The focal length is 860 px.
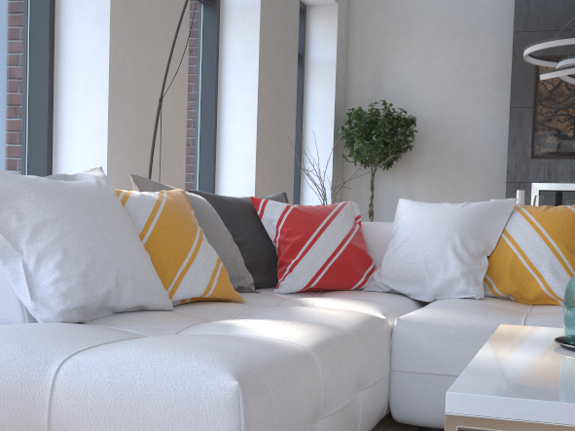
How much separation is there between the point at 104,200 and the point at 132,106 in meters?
2.57

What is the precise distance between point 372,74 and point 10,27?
537 centimetres

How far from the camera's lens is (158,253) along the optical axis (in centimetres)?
266

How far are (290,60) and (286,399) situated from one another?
6104 mm

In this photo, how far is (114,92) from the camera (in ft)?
15.5

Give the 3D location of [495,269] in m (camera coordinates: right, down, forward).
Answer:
(0.81, 0.21, 3.37)

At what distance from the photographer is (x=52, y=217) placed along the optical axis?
7.48 feet

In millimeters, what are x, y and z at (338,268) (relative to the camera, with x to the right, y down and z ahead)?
(207, 215, 3522)

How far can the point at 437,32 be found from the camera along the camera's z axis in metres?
9.19

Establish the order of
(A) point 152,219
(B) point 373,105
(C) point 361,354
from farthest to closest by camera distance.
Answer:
(B) point 373,105, (A) point 152,219, (C) point 361,354

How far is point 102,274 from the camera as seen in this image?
2.30 m

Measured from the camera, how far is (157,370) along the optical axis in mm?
1641

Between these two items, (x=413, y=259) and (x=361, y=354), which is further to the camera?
(x=413, y=259)

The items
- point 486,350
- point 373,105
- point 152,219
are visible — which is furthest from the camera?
point 373,105

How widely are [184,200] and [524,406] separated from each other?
6.08ft

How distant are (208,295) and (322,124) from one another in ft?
21.2

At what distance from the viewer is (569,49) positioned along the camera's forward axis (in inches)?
334

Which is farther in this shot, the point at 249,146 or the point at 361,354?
the point at 249,146

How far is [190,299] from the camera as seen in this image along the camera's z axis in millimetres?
2744

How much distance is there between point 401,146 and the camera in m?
9.11

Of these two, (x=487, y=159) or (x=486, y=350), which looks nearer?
(x=486, y=350)

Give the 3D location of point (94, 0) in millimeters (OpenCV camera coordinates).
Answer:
(-1034, -1149, 4710)

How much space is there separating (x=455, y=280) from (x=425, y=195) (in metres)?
5.93
